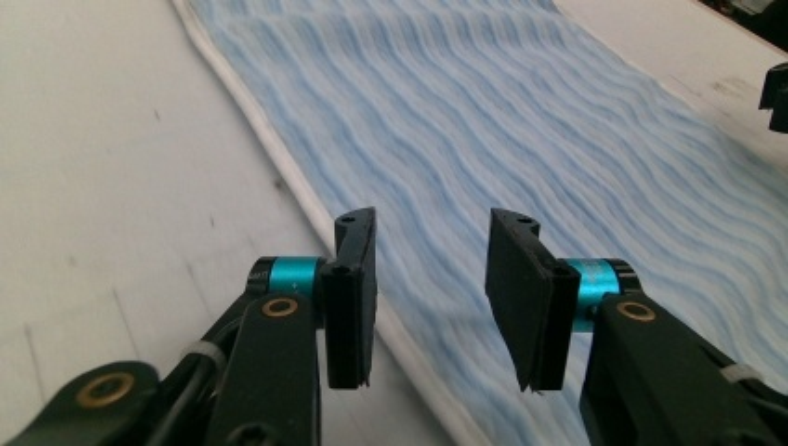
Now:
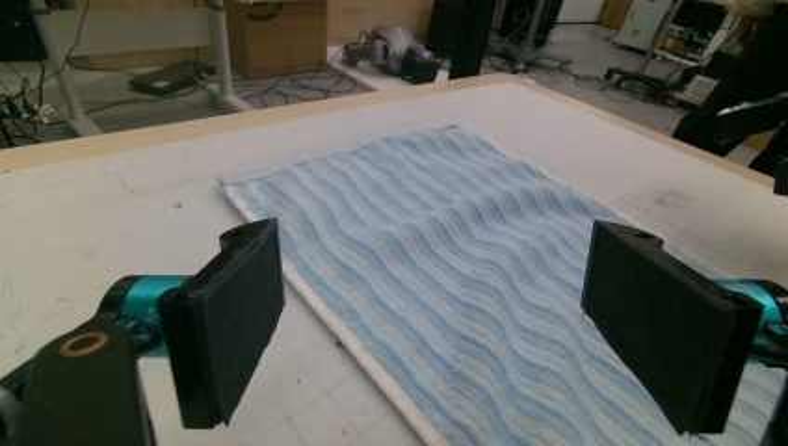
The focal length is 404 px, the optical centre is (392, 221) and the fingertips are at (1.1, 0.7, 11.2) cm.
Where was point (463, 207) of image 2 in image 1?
[448, 15]
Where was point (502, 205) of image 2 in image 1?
[497, 27]
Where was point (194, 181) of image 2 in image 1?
out of view
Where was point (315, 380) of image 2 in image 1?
[238, 222]
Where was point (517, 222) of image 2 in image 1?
[511, 50]
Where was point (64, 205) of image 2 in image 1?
out of view
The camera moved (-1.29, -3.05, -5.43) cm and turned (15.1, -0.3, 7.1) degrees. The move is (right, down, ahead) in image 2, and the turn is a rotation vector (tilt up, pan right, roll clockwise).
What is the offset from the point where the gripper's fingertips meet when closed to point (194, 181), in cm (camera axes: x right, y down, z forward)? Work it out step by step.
Same point in image 1: out of view, so can't triangulate
Estimated depth ~ 29.5 cm
Right of the camera ~ -14.6 cm
Down from the camera ~ -3.0 cm
Offset = (right, down, depth) - fingertips = (-14.6, -3.0, 29.5) - (1.1, 0.7, 11.2) = (-15.7, -3.7, 18.3) cm
Between the fingers? no
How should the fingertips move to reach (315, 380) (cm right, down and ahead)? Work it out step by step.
Same point in image 1: (238, 222)
Lens distortion: small
Without the rotation = (238, 222) rotated by (-15.1, 0.3, -7.1) degrees = (242, 351)
Parallax in x = 242 - 315 = -73 px
Pixels from centre = 242 - 392 = -150 px
Depth = (focal length * move right - pixels from centre * move ahead) / parallax = (404 * (-1.29) - (-150) * (-5.43)) / (-73) = (-521.16 - 814.5) / (-73) = -1335.66 / (-73) = 18.3 cm
Right of the camera = (x - centre x) * depth / focal length = (315 - 392) * 18.3 / 404 = -3.5 cm
Down from the camera = (y - centre y) * depth / focal length = (380 - 221) * 18.3 / 404 = 7.2 cm
Offset = (right, down, depth) - fingertips = (-3.5, 7.2, 18.3) - (1.1, 0.7, 11.2) = (-4.6, 6.5, 7.1) cm
Between the fingers? no
